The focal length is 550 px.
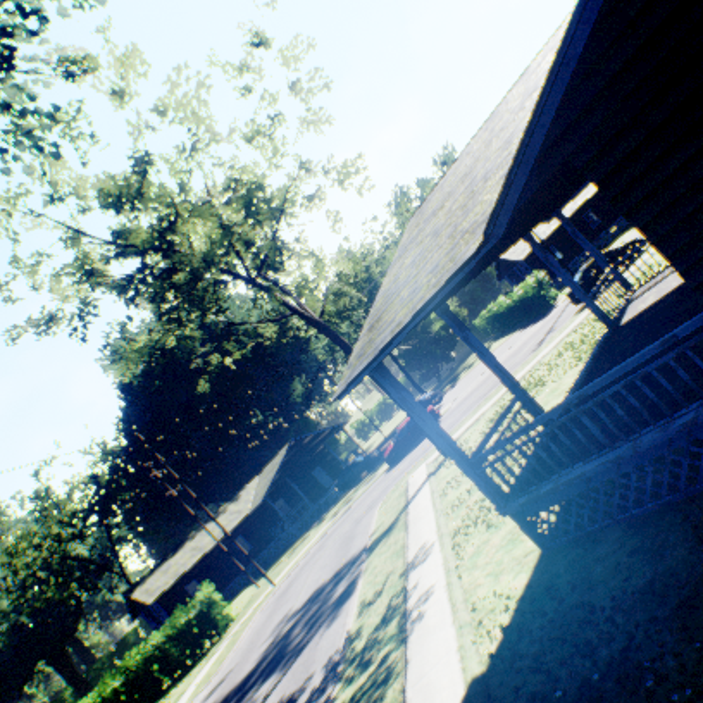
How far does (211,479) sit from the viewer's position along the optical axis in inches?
2548

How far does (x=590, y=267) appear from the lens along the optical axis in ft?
92.3

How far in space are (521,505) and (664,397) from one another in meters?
2.88

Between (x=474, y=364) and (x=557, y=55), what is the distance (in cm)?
5043

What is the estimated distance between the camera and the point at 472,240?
7.07 m

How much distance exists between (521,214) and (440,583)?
8188 millimetres

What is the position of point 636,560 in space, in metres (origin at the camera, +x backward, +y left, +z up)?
(-6.98, -3.82, -2.79)

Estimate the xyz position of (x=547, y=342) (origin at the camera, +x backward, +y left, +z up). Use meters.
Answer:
(-28.17, -10.45, 0.53)

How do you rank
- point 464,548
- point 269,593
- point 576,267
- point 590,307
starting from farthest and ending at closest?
point 576,267
point 269,593
point 590,307
point 464,548

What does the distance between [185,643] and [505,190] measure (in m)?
35.7

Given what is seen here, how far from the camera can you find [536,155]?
5.83 m

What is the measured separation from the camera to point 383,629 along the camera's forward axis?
12.4 m

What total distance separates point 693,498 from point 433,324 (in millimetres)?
67023

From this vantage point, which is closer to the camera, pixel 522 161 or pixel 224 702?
pixel 522 161

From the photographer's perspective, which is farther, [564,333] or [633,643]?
[564,333]

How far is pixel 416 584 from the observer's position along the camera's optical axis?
13.1 meters

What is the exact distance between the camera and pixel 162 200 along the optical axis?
2156 centimetres

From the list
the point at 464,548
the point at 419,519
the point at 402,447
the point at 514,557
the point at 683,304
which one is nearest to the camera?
the point at 514,557

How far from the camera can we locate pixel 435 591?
11.7 m

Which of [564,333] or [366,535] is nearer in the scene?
[366,535]

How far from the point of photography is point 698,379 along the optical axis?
739 cm

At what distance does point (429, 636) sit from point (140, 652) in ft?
101

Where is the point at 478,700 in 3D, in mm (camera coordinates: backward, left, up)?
(-7237, -1713, -4632)
